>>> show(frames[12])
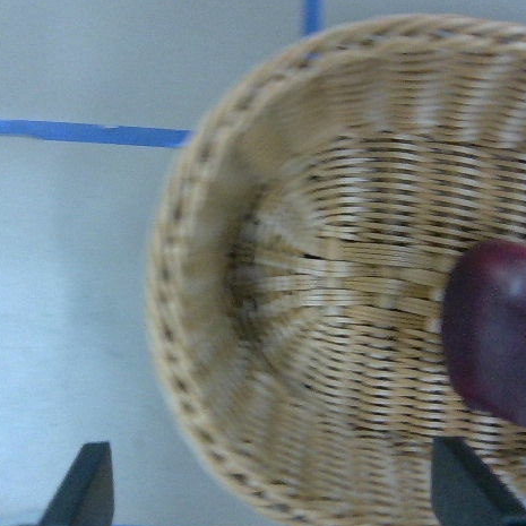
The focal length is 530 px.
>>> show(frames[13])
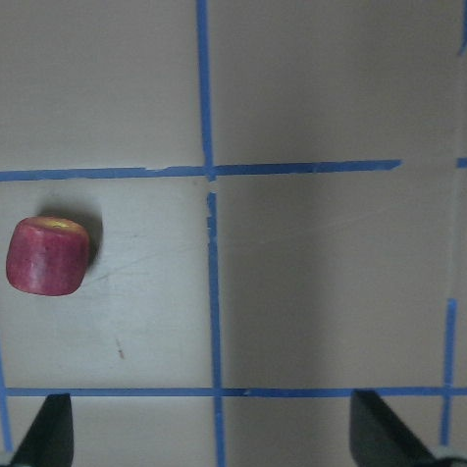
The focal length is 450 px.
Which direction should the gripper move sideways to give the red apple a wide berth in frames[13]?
right
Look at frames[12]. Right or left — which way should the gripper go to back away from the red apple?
left
